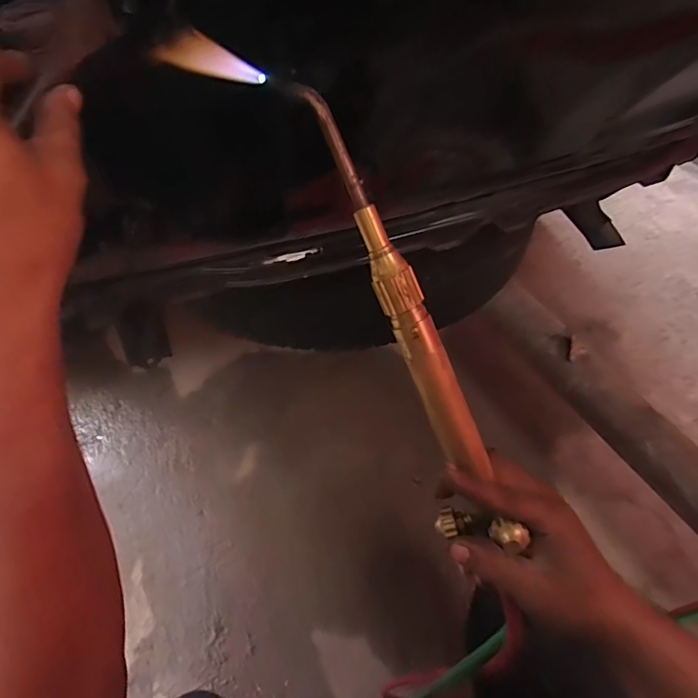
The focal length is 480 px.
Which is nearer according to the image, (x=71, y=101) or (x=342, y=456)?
(x=71, y=101)

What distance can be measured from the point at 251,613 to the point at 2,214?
88.4cm

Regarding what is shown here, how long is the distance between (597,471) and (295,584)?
70.3 cm

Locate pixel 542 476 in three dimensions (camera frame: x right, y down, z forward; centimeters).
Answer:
(46.6, 30.6, 115.0)

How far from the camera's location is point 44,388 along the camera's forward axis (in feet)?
0.79

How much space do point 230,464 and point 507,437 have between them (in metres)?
0.67

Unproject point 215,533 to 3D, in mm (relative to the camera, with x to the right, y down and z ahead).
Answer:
(-278, 383, 993)

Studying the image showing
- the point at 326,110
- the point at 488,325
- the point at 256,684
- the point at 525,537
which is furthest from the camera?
the point at 488,325

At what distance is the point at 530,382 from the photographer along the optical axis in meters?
1.12

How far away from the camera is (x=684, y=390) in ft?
4.16

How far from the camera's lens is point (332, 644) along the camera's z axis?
2.859 ft

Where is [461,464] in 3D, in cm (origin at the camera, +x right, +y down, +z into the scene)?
(7.7, 7.9, 32.9)

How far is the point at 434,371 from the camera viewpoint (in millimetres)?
308

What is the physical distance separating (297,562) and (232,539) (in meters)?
0.15

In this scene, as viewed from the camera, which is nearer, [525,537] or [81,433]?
[525,537]

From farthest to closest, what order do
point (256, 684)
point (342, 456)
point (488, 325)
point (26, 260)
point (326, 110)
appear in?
point (488, 325) → point (342, 456) → point (256, 684) → point (326, 110) → point (26, 260)

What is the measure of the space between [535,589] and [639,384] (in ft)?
3.90

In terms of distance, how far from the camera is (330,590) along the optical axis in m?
0.92

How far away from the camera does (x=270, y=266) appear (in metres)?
0.48

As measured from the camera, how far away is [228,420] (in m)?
1.17

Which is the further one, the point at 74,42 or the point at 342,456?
the point at 342,456

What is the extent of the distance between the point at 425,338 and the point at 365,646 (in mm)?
779

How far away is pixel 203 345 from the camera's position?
1287 millimetres
